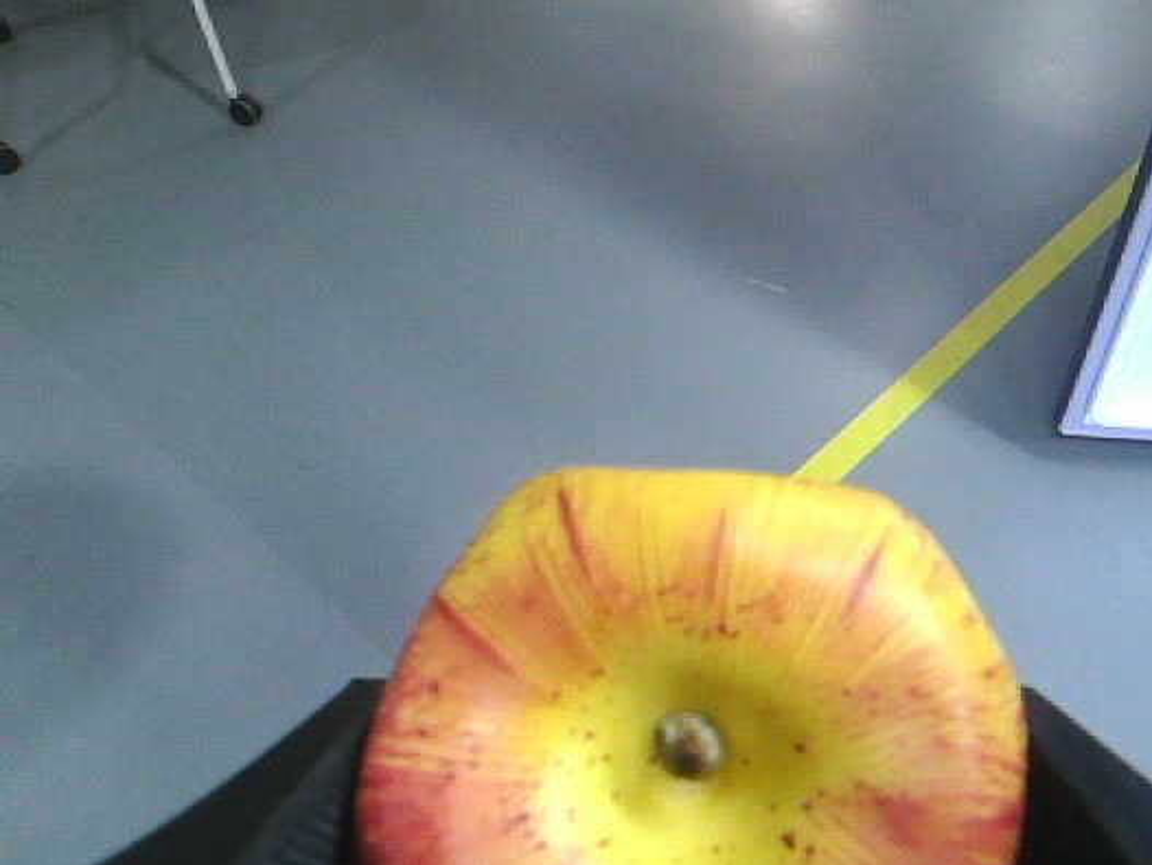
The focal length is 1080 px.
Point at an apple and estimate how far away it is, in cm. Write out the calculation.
Pixel: (688, 798)
Edges: (364, 759), (1023, 759)
Size in pixels = 1023 - 364 = 659 px
Physical size ~ 6.2 cm
Distance = focal length * physical size / size in pixels = 1080 * 6.2 / 659 = 10.2 cm
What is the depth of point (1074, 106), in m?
2.016
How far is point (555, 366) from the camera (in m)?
1.632
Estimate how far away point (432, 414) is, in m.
1.580
